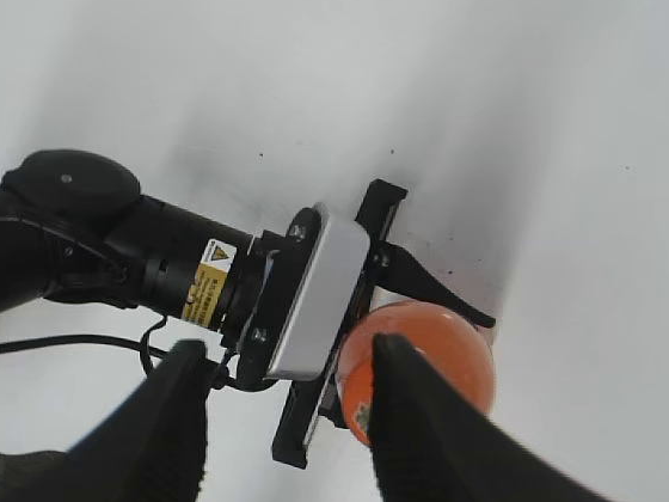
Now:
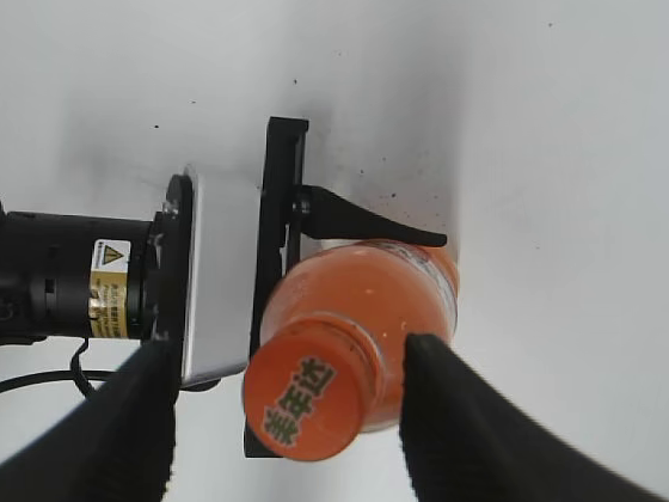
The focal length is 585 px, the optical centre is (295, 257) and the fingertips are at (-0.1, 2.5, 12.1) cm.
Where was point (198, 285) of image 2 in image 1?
[303, 300]
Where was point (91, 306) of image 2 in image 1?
[190, 291]
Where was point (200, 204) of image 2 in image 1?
[324, 237]
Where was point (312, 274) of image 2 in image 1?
[396, 318]
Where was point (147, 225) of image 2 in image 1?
[251, 238]
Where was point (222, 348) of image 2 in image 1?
[306, 355]
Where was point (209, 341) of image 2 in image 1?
[298, 347]
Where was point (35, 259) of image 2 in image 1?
[158, 240]
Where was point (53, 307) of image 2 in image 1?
[160, 283]
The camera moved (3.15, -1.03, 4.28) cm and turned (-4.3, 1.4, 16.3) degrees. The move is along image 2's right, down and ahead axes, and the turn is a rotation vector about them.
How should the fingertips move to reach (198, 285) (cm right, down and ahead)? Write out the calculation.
Same point in image 1: (303, 300)
Lens distortion: small
With the camera's turn undone = (303, 300) rotated by (4.3, -1.4, -16.3) degrees = (294, 255)
Shift in x = 294 - 198 = 96 px
Pixels from centre = 294 - 295 = -1 px
Depth = (focal length * move right - pixels from centre * move ahead) / shift = (585 * 3.15 - (-1) * 4.28) / 96 = (1842.75 - (-4.28)) / 96 = 1847.03 / 96 = 19.2 cm
Right of the camera = (x - centre x) * depth / focal length = (198 - 295) * 19.2 / 585 = -3.2 cm
Down from the camera = (y - centre y) * depth / focal length = (285 - 257) * 19.2 / 585 = 0.9 cm
Offset = (right, down, depth) - fingertips = (-3.2, 0.9, 19.2) - (-0.1, 2.5, 12.1) = (-3.1, -1.6, 7.1) cm
Between the fingers? no
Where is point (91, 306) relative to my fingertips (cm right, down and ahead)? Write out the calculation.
Same point in image 1: (190, 291)
Lens distortion: small
With the camera's turn undone = (190, 291) rotated by (4.3, -1.4, -16.3) degrees = (183, 278)
Shift in x = 183 - 91 = 92 px
Pixels from centre = 183 - 295 = -112 px
Depth = (focal length * move right - pixels from centre * move ahead) / shift = (585 * 3.15 - (-112) * 4.28) / 92 = (1842.75 - (-479.36)) / 92 = 2322.11 / 92 = 25.2 cm
Right of the camera = (x - centre x) * depth / focal length = (91 - 295) * 25.2 / 585 = -8.8 cm
Down from the camera = (y - centre y) * depth / focal length = (306 - 257) * 25.2 / 585 = 2.1 cm
Offset = (right, down, depth) - fingertips = (-8.8, 2.1, 25.2) - (-0.1, 2.5, 12.1) = (-8.7, -0.4, 13.1) cm
Between the fingers? no
